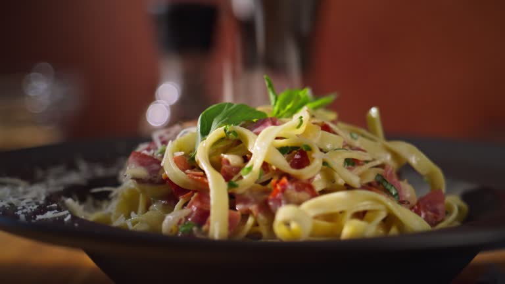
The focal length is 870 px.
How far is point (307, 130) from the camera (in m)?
0.38
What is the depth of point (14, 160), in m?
0.47
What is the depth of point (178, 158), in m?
0.38
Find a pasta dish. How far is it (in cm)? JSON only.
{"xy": [275, 178], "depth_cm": 36.1}
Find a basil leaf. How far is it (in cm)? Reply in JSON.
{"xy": [224, 118], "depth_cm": 37.5}
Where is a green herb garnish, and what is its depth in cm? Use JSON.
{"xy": [293, 100], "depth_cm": 41.1}
